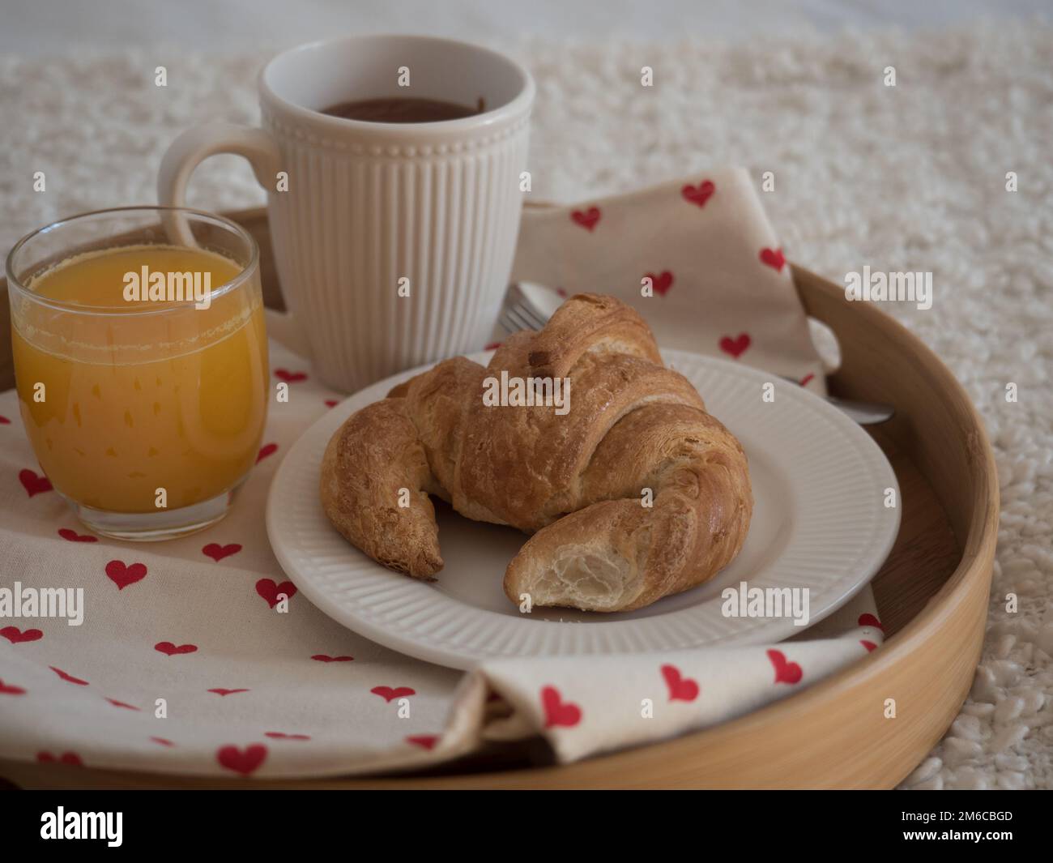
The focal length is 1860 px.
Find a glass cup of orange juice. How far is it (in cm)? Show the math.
Position in the image: (140, 365)
Opposite edges: (125, 210), (159, 539)
Span in the image = sqrt((159 - 125)^2 + (539 - 210)^2) = 331 px
Actual span ≈ 10.1 cm
Distance from the camera = focal length * actual span / span in the image = 1860 * 10.1 / 331 = 56.8 cm
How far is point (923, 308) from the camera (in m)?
0.723
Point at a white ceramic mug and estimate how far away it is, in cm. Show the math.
Position in the image: (382, 197)
Opposite edges: (364, 36), (401, 368)
Span in the image = sqrt((401 - 364)^2 + (368 - 36)^2) = 334 px
Actual span ≈ 11.4 cm
Distance from the camera = focal length * actual span / span in the image = 1860 * 11.4 / 334 = 63.5 cm
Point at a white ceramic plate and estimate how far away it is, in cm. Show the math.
Position in the image: (472, 604)
Opposite edges: (298, 583), (898, 493)
Span in the image = sqrt((898 - 298)^2 + (583 - 493)^2) = 607 px
Actual span ≈ 18.0 cm
Distance from the camera = focal length * actual span / span in the image = 1860 * 18.0 / 607 = 55.2 cm
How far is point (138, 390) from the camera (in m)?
0.552
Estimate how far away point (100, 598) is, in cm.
55.0
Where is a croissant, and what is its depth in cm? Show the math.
Position in the image: (552, 465)
Opposite edges: (325, 455), (748, 474)
Span in the image = sqrt((748 - 325)^2 + (474 - 455)^2) = 423 px
Actual span ≈ 12.5 cm
Distance from the camera = focal length * actual span / span in the image = 1860 * 12.5 / 423 = 55.0 cm
